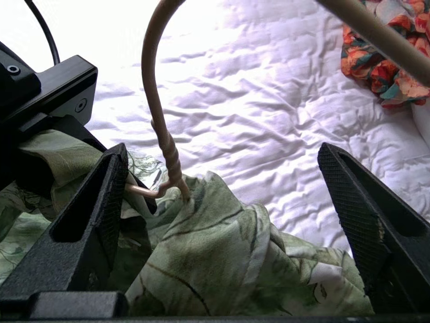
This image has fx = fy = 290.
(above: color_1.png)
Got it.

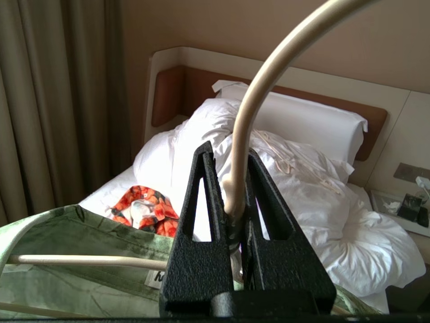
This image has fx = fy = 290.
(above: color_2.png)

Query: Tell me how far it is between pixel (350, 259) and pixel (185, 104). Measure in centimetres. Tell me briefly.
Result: Looks like 117.0 centimetres.
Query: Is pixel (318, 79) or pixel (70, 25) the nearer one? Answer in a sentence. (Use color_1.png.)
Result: The closer one is pixel (70, 25).
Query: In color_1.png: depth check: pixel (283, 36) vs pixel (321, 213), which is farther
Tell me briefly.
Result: Pixel (283, 36), I'd say.
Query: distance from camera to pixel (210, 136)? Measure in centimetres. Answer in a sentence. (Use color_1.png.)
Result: I'd say 61.7 centimetres.
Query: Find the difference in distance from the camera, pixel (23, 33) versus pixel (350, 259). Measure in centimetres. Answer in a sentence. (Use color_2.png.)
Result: It's 45.2 centimetres farther away.
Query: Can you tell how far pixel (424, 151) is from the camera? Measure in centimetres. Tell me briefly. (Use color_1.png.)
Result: 76.9 centimetres.
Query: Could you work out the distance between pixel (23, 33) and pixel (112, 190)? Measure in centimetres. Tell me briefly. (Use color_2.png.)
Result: About 92.5 centimetres apart.
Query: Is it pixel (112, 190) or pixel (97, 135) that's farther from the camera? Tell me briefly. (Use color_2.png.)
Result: Farther: pixel (97, 135)
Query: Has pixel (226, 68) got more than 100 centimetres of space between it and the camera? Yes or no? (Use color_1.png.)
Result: No.
